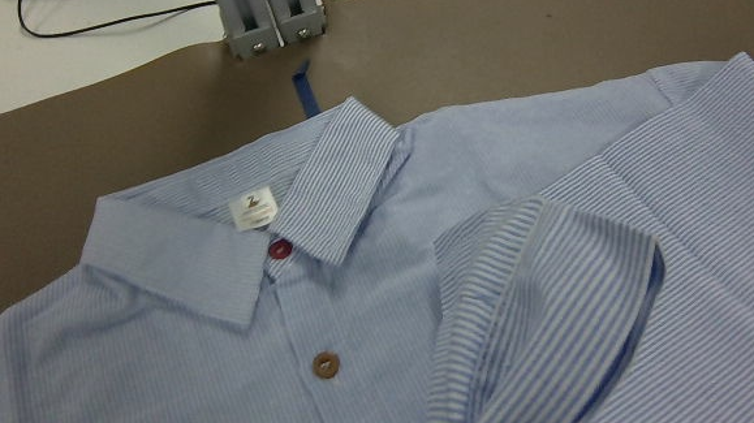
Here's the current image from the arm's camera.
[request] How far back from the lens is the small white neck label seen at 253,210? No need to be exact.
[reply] Estimated at 14 in.
